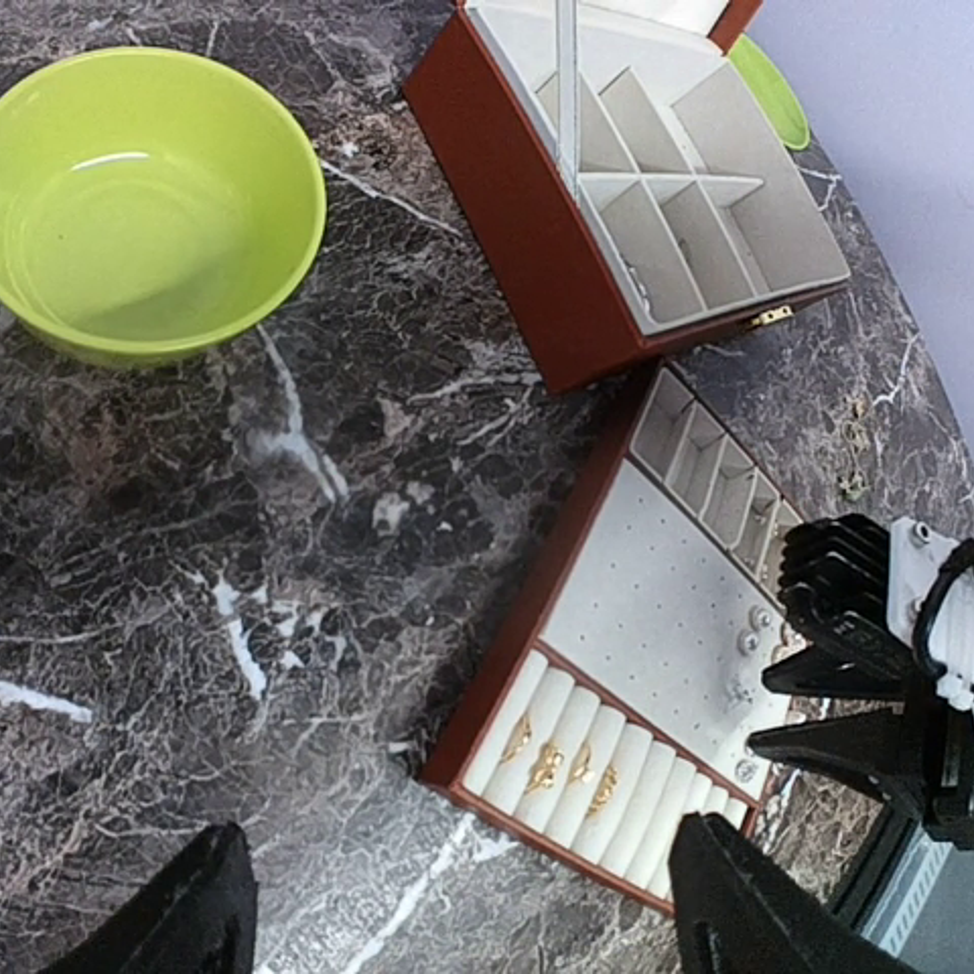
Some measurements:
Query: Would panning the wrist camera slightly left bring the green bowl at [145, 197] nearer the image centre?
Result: Yes
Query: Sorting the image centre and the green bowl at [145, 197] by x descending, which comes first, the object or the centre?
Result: The centre
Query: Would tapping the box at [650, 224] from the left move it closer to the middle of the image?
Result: No
